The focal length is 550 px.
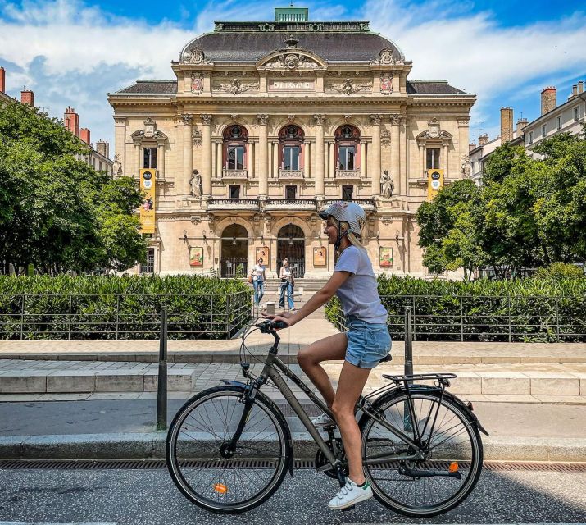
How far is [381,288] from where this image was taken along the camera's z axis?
49.9 ft

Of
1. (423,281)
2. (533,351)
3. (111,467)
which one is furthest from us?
(423,281)

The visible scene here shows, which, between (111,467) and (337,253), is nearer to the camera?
(337,253)

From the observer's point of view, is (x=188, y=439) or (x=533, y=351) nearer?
(x=188, y=439)

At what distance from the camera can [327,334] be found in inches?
610

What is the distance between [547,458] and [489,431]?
84 cm

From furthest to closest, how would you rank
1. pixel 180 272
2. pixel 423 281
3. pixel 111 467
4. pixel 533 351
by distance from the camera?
pixel 180 272 > pixel 423 281 > pixel 533 351 > pixel 111 467

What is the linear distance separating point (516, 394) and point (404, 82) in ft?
169

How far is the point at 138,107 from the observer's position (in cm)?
5597

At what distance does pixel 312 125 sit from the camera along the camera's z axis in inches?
2174

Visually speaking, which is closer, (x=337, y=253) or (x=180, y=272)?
(x=337, y=253)

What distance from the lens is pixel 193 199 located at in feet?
177

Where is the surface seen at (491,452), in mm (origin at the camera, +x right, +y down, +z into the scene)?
(2100, 2009, 5863)

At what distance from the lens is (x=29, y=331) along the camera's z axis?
13844 mm

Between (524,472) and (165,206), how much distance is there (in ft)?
174

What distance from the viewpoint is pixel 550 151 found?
98.2ft

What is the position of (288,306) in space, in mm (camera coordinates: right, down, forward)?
(-188, 2011, 25391)

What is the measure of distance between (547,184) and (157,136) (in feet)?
133

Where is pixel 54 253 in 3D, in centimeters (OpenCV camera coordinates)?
(-1218, -44, 2827)

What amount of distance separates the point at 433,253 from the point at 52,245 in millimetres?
30349

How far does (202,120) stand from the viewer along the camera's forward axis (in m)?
55.1

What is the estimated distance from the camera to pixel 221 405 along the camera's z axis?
446 cm

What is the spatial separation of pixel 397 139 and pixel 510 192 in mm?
26841
